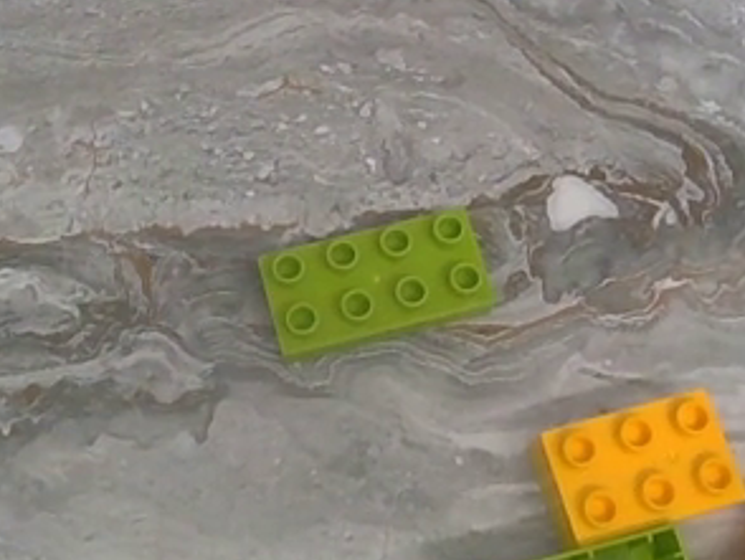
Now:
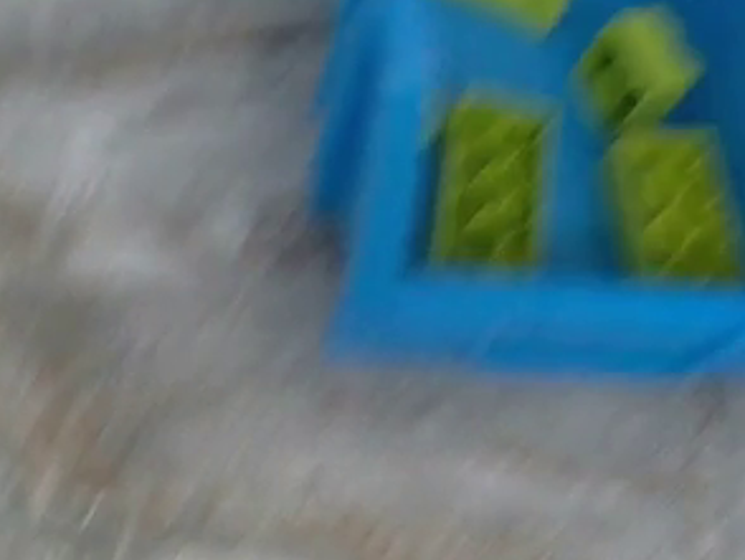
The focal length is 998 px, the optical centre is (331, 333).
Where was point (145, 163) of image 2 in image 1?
out of view
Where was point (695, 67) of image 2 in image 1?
out of view
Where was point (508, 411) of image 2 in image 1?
out of view
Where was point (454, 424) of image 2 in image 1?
out of view
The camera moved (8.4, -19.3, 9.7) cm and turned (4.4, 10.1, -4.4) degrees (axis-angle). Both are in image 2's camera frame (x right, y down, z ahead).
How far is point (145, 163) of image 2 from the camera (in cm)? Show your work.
Same point in image 1: out of view, so can't triangulate
Estimated depth ≈ 32.2 cm
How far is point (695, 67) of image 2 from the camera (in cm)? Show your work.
Same point in image 1: out of view, so can't triangulate
Estimated depth ≈ 35.4 cm
